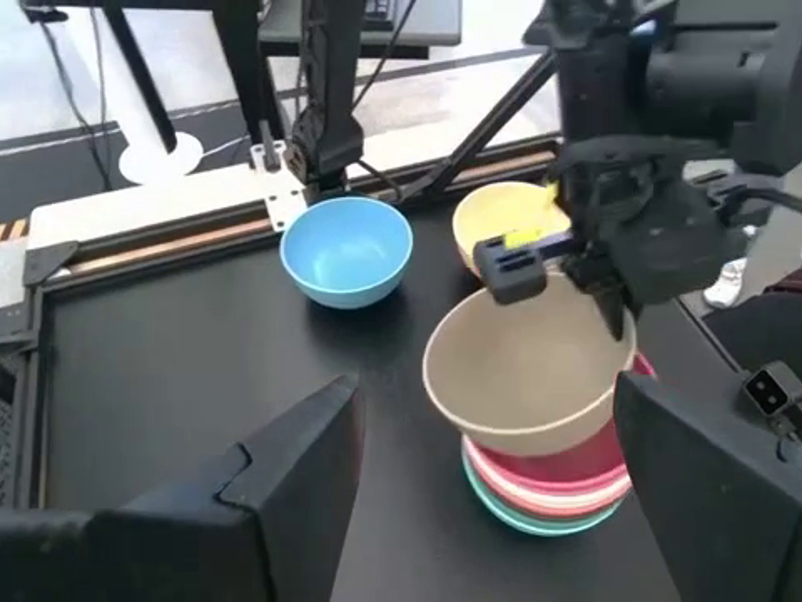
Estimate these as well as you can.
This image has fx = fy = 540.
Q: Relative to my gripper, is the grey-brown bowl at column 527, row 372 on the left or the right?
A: Right.
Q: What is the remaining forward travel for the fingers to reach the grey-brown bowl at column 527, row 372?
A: 29.5 centimetres.
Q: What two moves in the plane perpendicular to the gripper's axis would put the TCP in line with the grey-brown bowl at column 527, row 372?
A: Right: 5.6 centimetres / down: 14.2 centimetres.
